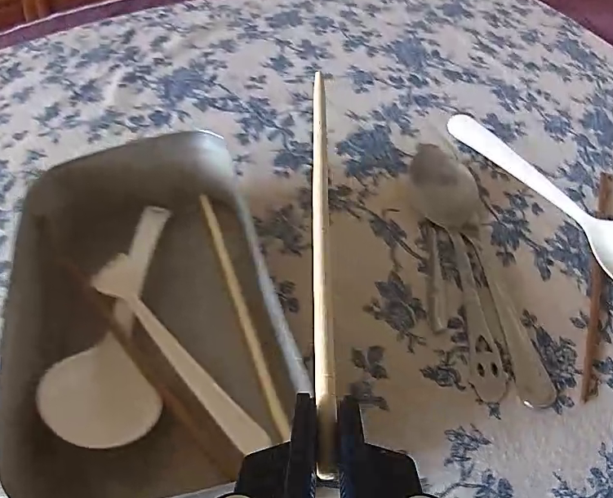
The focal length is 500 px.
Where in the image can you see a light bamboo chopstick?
(321, 237)

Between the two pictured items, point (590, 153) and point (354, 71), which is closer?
point (590, 153)

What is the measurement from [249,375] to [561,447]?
15.2 cm

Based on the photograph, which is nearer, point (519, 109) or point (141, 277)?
point (141, 277)

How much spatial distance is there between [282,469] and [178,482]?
4.97 inches

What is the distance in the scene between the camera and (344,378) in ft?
0.75

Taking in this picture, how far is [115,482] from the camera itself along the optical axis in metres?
0.19

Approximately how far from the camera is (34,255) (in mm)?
241

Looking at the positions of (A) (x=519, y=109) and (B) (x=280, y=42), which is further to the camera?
(B) (x=280, y=42)

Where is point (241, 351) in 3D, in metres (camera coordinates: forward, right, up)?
(0.240, -0.032, -0.050)

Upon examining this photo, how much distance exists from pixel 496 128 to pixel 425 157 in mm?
110

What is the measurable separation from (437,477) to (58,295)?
21.0 cm

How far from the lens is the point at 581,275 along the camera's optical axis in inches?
10.63

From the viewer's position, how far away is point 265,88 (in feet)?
1.42

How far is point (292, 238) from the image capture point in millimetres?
297

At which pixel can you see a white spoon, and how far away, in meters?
(99, 398), 0.198 meters

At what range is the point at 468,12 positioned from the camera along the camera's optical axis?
605 millimetres

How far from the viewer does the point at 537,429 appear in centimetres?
20.4

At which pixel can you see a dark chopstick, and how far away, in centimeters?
(598, 294), 25.7 centimeters

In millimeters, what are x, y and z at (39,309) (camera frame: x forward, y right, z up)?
(228, -136, -29)
